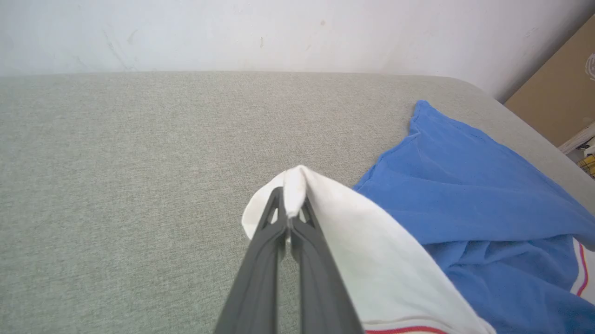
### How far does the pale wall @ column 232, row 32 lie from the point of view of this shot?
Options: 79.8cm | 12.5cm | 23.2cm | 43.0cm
43.0cm

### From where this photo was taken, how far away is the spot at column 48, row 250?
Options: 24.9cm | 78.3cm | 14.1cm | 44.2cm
14.1cm

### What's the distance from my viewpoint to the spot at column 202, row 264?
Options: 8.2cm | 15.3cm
15.3cm

